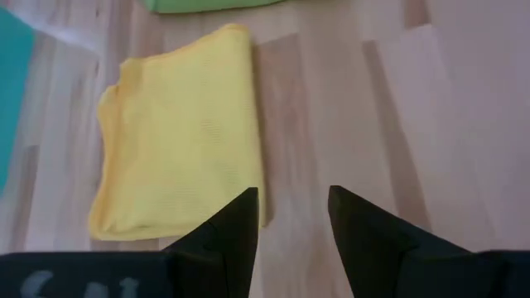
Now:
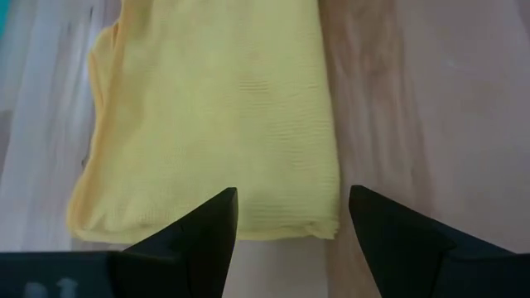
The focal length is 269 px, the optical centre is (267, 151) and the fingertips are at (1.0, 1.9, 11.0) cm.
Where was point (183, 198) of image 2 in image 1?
[167, 206]
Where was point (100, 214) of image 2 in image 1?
[112, 220]
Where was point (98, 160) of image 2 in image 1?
[109, 181]
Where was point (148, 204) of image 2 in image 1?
[144, 211]
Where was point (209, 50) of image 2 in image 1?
[182, 104]
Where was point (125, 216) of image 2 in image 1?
[129, 220]
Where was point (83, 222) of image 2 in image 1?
[100, 226]
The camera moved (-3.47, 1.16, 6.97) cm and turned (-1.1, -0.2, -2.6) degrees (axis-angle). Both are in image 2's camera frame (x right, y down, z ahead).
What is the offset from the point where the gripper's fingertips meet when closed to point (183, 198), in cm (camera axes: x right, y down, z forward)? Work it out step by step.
Match in image 1: (167, 206)
Lens distortion: small
With the camera's turn undone = (167, 206) rotated by (1.1, 0.2, 2.6) degrees = (166, 196)
Shift in x = 166 - 183 = -17 px
Pixels from centre = 166 - 267 = -101 px
Depth = (focal length * move right - pixels from centre * move ahead) / shift = (269 * (-3.47) - (-101) * 6.97) / (-17) = (-933.43 - (-703.97)) / (-17) = -229.46 / (-17) = 13.5 cm
Right of the camera = (x - centre x) * depth / focal length = (183 - 267) * 13.5 / 269 = -4.2 cm
Down from the camera = (y - centre y) * depth / focal length = (198 - 151) * 13.5 / 269 = 2.4 cm
From the fingertips = (right, down, depth) - fingertips = (-4.2, 2.4, 13.5) - (1.0, 1.9, 11.0) = (-5.2, 0.5, 2.5) cm
Between the fingers? no
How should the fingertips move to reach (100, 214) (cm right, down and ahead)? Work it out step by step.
Match in image 1: (112, 220)
Lens distortion: small
With the camera's turn undone = (112, 220) rotated by (1.1, 0.2, 2.6) degrees = (111, 207)
Shift in x = 111 - 100 = 11 px
Pixels from centre = 111 - 267 = -156 px
Depth = (focal length * move right - pixels from centre * move ahead) / shift = (269 * (-3.47) - (-156) * 6.97) / 11 = (-933.43 - (-1087.32)) / 11 = 153.89 / 11 = 14.0 cm
Right of the camera = (x - centre x) * depth / focal length = (100 - 267) * 14.0 / 269 = -8.7 cm
Down from the camera = (y - centre y) * depth / focal length = (214 - 151) * 14.0 / 269 = 3.3 cm
From the fingertips = (right, down, depth) - fingertips = (-8.7, 3.3, 14.0) - (1.0, 1.9, 11.0) = (-9.7, 1.4, 3.0) cm
Between the fingers? no
